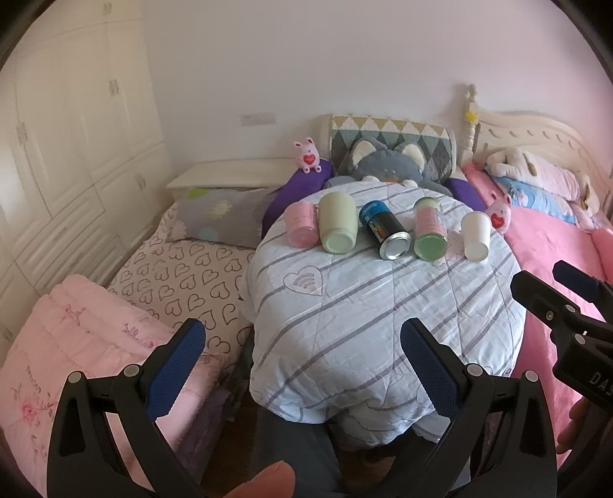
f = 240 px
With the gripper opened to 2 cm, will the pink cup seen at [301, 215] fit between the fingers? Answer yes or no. No.
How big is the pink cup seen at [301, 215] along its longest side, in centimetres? Approx. 8.8 cm.
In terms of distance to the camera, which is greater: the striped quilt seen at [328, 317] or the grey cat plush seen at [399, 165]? The grey cat plush.
